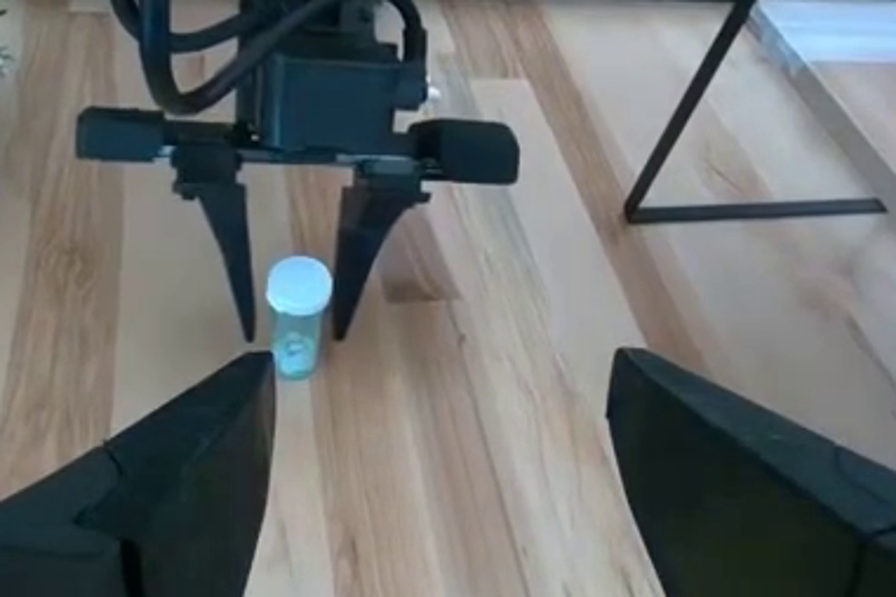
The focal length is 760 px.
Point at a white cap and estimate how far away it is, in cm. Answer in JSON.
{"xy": [299, 283], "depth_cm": 31.2}
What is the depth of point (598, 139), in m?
0.496
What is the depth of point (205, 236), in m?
0.402
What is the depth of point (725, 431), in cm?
7.7
